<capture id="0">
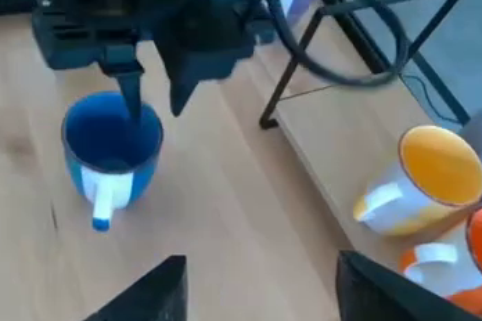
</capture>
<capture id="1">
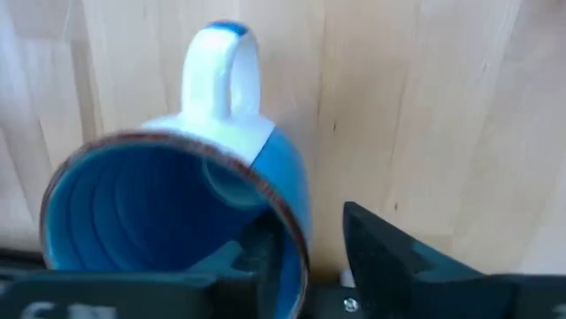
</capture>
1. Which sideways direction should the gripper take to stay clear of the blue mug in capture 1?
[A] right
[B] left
[A]
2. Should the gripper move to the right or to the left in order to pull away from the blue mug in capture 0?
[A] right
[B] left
[A]
